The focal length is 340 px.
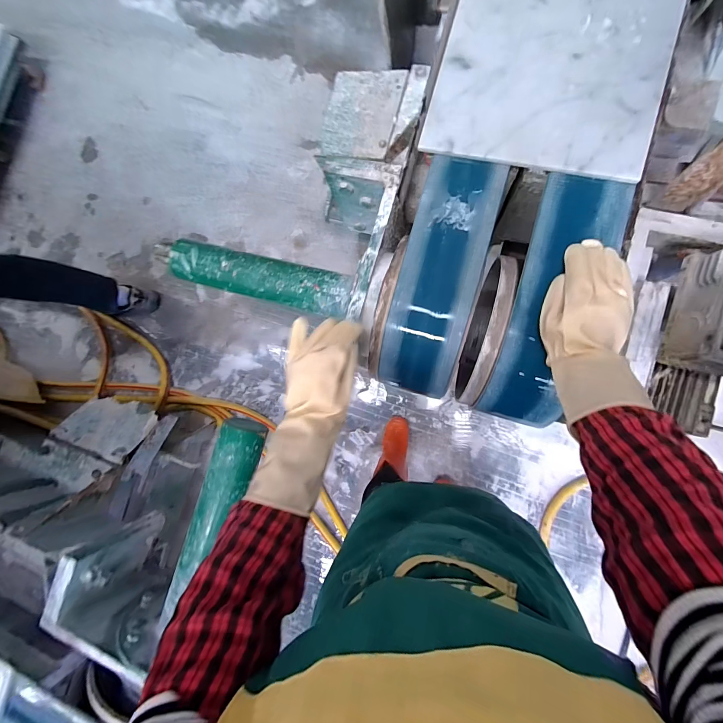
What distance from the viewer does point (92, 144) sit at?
1.494 meters

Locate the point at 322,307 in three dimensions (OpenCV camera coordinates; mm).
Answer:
(-75, -104, 650)

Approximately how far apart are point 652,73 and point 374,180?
39.3 centimetres

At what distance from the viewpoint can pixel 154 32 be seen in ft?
4.867

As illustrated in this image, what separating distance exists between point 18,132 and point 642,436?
2348mm

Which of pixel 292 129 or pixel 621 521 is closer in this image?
pixel 621 521

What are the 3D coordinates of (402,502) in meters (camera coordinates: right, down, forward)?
(0.084, 0.291, 0.695)

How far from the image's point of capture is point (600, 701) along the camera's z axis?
15.3cm

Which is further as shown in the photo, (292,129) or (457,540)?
(292,129)

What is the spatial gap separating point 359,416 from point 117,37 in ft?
6.430

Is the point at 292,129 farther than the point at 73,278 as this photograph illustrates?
Yes

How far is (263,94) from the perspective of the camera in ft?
4.631

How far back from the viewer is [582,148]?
46.3cm

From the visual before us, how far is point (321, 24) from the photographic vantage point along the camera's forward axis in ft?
4.439

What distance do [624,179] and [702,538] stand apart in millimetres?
463

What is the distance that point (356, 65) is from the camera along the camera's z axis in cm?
135.9

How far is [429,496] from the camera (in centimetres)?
70.4

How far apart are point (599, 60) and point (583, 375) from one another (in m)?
0.443

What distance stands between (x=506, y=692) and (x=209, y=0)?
2289mm

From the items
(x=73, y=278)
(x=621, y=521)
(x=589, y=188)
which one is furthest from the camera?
(x=73, y=278)

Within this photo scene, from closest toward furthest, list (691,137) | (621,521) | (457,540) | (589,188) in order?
1. (621,521)
2. (457,540)
3. (589,188)
4. (691,137)

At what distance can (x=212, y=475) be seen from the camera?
24.43 inches

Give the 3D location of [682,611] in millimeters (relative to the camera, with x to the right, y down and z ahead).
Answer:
(170, 133, 179)
